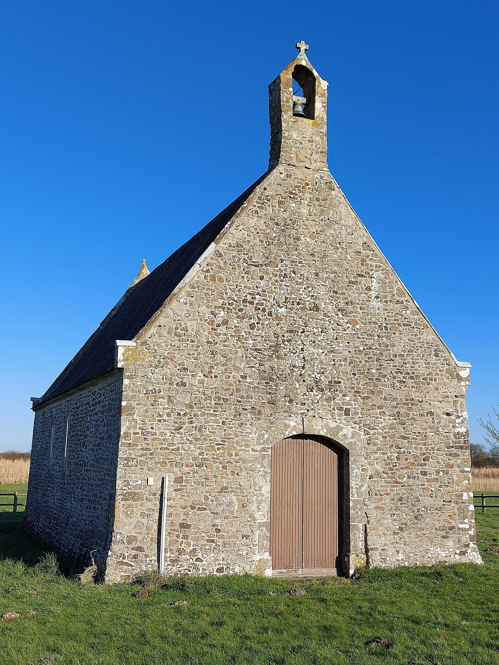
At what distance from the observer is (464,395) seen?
42.0 feet

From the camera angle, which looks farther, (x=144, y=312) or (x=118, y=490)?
(x=144, y=312)

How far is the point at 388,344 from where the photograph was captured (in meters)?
12.5

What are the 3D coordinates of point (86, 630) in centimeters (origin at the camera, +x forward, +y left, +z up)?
(748, 219, -400)

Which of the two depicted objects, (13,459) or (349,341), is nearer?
(349,341)

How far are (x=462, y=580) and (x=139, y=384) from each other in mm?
7240

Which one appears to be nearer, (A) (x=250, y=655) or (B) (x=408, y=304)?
(A) (x=250, y=655)

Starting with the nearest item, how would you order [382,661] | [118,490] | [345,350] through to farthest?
[382,661] → [118,490] → [345,350]

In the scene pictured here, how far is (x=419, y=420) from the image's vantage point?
1233cm

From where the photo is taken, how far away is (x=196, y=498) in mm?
10516

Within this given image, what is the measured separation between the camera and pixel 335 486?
11789 millimetres

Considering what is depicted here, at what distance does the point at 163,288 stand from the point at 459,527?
8.81 m

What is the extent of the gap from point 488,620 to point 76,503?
8871mm

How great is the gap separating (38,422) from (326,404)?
13217 millimetres

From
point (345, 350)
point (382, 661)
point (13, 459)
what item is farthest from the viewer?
point (13, 459)

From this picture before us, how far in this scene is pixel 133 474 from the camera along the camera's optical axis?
10.2 metres

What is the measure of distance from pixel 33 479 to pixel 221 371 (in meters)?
11.7

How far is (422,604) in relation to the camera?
908 centimetres

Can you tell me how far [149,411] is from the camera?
10547mm

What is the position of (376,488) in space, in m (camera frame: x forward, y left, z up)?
(11.71, -2.67, -3.26)

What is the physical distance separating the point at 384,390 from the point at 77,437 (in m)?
7.53

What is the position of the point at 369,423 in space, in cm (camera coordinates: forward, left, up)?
(1196, -258, -195)

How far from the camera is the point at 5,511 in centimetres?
2362
